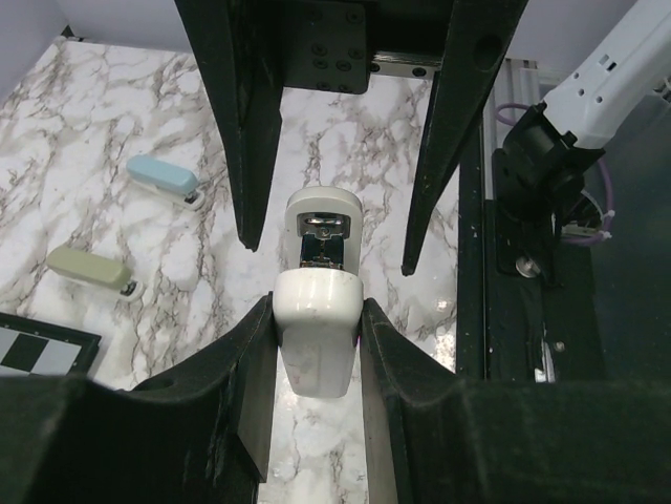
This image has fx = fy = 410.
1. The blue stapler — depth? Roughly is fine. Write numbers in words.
fifty centimetres
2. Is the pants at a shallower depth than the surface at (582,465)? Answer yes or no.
not in view
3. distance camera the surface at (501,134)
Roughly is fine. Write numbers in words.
sixty centimetres
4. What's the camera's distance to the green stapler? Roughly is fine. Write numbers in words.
forty-four centimetres
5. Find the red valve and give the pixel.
no red valve in this image
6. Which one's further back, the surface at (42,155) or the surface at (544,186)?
the surface at (42,155)
